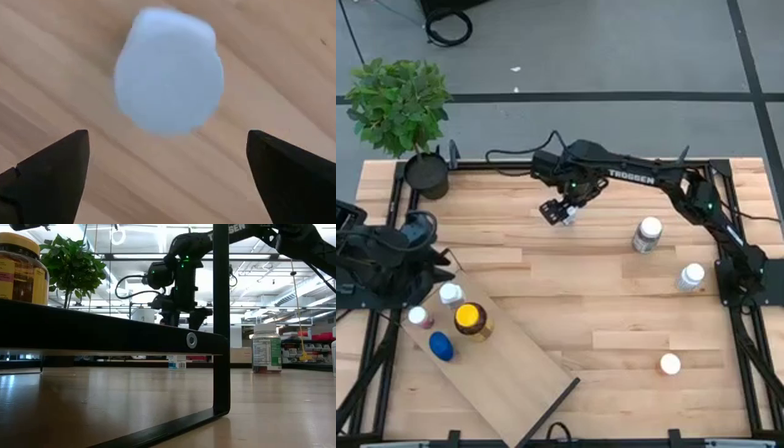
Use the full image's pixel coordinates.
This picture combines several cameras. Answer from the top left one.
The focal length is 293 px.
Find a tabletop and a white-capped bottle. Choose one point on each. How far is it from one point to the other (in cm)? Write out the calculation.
Tabletop: pixel (327, 44), depth ≈ 18.5 cm
White-capped bottle: pixel (170, 71), depth ≈ 10.5 cm
Difference in the image plane ≈ 11.0 cm
Depth difference = 18.5 - 10.5 = 8.0 cm
Total distance = sqrt(difference in the image plane^2 + depth difference^2) = sqrt(11.0^2 + 8.0^2) = 13.6 cm
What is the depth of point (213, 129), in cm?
19.8
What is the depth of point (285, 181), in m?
0.084
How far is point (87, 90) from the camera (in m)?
0.190
